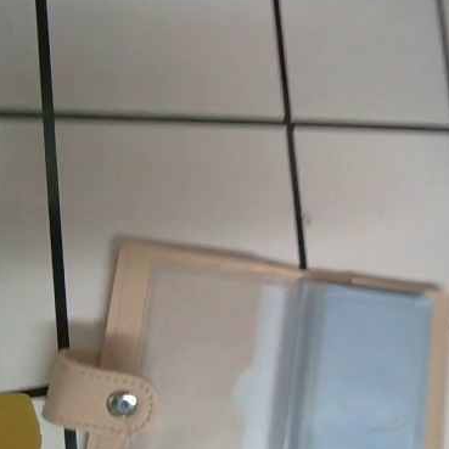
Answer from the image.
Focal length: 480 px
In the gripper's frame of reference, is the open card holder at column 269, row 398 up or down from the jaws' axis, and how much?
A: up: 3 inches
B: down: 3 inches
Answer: B
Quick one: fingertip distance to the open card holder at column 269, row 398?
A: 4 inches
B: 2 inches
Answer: A
